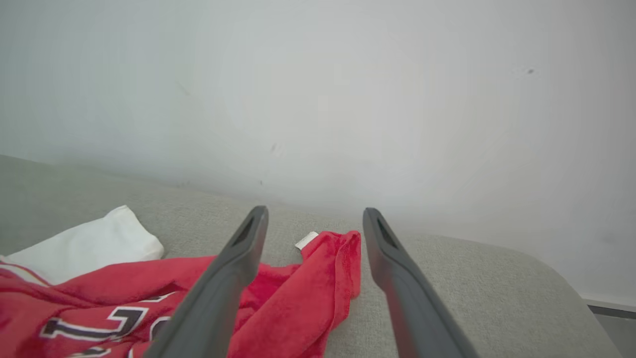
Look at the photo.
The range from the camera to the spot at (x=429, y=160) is 0.420 m.
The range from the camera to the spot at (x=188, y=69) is 0.387 m.
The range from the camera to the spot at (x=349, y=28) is 0.325 m.
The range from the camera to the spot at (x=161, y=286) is 0.207 m.
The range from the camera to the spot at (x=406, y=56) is 0.334 m.
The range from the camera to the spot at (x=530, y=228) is 0.475 m.
